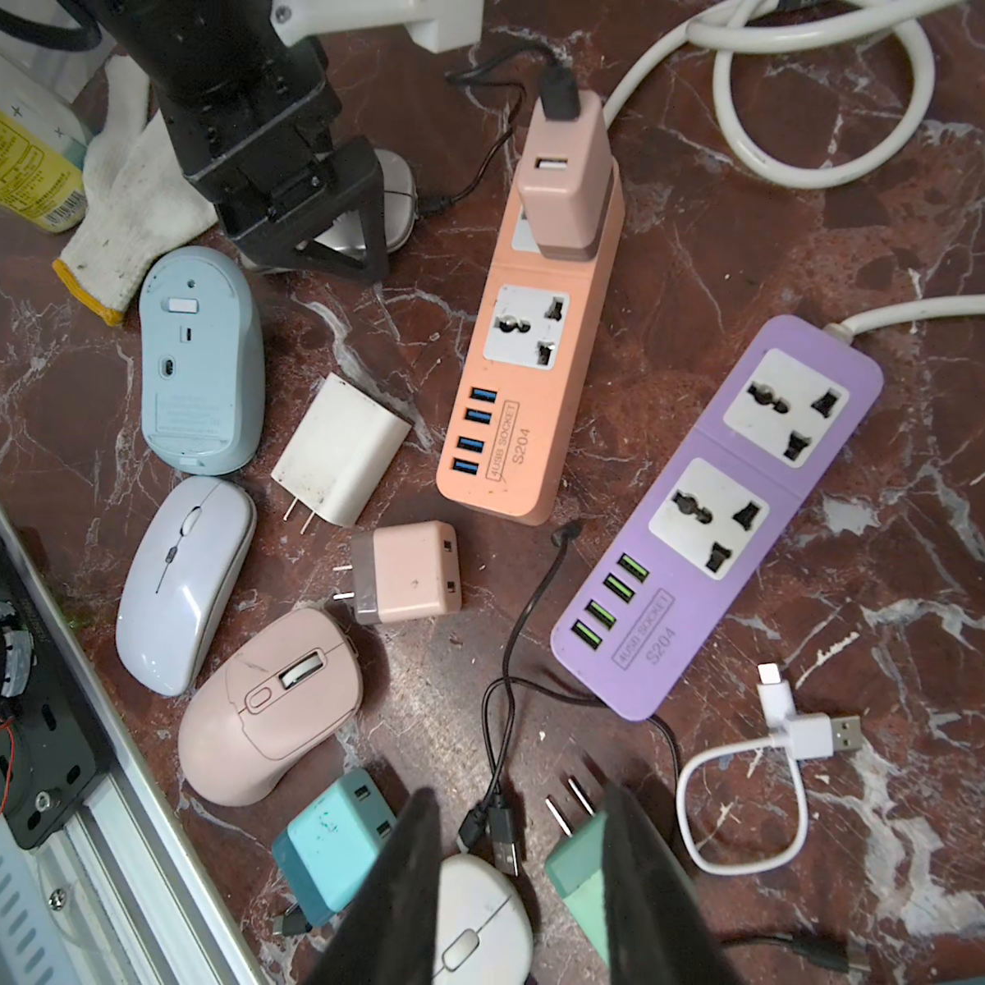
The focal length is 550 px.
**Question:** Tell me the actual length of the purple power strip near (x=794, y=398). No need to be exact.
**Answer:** 0.16 meters

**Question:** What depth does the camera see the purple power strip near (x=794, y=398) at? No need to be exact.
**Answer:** 0.21 meters

